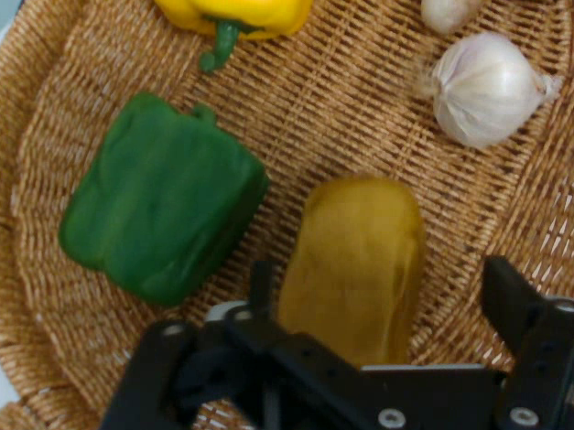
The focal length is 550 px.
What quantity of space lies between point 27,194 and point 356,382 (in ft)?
0.622

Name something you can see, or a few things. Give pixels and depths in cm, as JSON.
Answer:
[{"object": "potato", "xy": [355, 266], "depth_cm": 21.5}, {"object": "yellow bell pepper", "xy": [236, 11], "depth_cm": 23.3}, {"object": "garlic bulb", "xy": [483, 86], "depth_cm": 23.5}, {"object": "basket", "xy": [48, 117], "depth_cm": 24.7}, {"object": "green bell pepper", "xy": [163, 199], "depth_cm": 21.5}]

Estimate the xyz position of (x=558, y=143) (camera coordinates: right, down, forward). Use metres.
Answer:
(0.128, -0.034, 0.264)

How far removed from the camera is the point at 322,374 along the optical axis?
0.108 meters

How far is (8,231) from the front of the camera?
22.9 cm

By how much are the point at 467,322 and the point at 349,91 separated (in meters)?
0.125

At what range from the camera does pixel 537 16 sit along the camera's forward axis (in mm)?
281

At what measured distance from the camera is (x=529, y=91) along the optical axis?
9.40 inches

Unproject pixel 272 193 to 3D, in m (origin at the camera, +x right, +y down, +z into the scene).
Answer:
(-0.007, -0.011, 0.273)

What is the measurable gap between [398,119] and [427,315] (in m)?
0.097

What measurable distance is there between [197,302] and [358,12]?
0.167 m

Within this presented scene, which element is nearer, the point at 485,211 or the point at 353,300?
the point at 353,300

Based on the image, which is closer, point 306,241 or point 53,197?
point 306,241

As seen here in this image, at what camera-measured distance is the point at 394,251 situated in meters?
0.215

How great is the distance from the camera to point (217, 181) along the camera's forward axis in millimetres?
215

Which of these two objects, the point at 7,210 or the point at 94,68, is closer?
the point at 7,210

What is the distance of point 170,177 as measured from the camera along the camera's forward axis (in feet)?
0.708

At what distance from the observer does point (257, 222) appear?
10.66 inches
